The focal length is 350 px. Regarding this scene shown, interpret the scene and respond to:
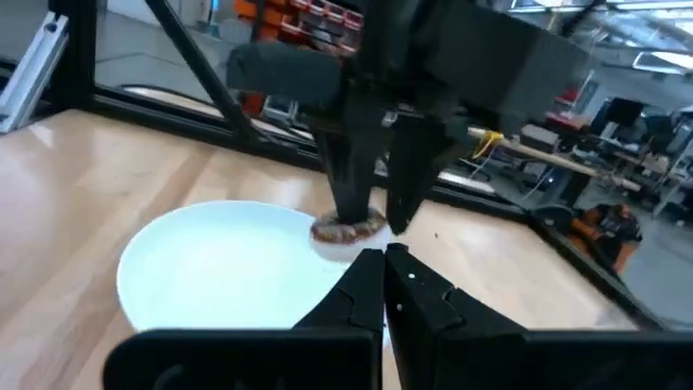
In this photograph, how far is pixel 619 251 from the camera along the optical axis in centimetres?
233.1

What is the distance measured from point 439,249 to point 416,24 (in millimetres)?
310

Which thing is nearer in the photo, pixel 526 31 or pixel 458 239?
pixel 526 31

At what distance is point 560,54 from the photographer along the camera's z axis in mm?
145

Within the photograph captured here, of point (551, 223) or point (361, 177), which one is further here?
point (551, 223)

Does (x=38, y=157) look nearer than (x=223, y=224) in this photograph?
No

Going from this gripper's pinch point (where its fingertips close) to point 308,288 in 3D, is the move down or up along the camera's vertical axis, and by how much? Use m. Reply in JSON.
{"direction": "down", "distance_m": 0.055}

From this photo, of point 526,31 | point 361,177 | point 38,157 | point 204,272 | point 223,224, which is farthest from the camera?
point 38,157

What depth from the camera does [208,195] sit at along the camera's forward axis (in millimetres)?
379

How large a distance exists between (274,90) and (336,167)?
0.07 metres

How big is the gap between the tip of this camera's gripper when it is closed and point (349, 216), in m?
0.10

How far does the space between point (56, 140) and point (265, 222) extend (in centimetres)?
26.1

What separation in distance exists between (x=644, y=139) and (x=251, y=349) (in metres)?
4.24

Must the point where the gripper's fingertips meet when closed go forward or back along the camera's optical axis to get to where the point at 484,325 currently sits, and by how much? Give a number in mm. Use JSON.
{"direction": "back", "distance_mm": 52}

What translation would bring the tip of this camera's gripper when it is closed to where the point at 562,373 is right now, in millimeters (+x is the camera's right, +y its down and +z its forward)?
(11, -1, -74)

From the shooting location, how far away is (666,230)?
3254mm

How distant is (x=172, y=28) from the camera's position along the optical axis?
410 mm

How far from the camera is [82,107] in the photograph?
0.44 m

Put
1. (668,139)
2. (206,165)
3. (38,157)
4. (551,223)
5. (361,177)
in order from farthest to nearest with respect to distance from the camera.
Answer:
(668,139) > (551,223) > (206,165) > (38,157) > (361,177)

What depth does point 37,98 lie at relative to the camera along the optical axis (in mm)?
378

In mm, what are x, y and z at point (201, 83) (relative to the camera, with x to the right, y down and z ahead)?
(-187, -145, 450)

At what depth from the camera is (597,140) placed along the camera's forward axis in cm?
324.0

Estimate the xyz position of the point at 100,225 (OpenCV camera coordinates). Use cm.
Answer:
(-20.2, 2.4, 28.4)

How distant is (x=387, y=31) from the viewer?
6.82 inches

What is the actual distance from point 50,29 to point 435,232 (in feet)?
1.70

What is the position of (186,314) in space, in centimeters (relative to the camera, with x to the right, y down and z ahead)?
(-10.1, 7.5, 22.0)

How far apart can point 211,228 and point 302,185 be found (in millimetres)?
188
